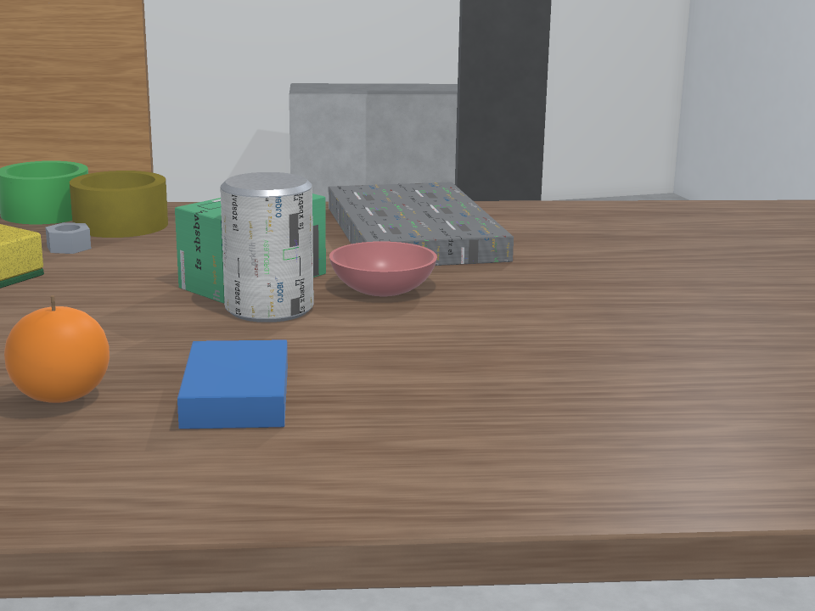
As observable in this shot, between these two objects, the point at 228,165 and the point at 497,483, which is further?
the point at 228,165

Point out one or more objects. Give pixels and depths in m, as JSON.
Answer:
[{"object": "nut", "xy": [68, 238], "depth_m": 1.139}, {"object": "box", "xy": [234, 385], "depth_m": 0.780}]

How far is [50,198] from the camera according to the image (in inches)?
48.86

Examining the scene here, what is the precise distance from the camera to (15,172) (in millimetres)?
1292

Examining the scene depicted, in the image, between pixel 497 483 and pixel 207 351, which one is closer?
pixel 497 483

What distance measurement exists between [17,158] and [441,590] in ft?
7.293

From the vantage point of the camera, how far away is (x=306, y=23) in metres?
4.666

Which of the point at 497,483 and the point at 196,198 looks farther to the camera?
the point at 196,198

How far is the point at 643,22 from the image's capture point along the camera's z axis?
16.738 feet

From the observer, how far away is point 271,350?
0.843 meters

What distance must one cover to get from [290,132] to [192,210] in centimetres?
323.2

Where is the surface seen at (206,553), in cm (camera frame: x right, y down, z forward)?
(-10.7, 13.2, 63.1)

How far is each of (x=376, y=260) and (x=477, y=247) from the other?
10.5cm

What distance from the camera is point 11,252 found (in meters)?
1.042

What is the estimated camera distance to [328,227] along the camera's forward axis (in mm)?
1250

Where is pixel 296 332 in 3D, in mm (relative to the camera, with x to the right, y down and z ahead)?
(-88, 21, 945)

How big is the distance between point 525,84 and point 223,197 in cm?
272.3

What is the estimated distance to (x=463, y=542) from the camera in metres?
0.641
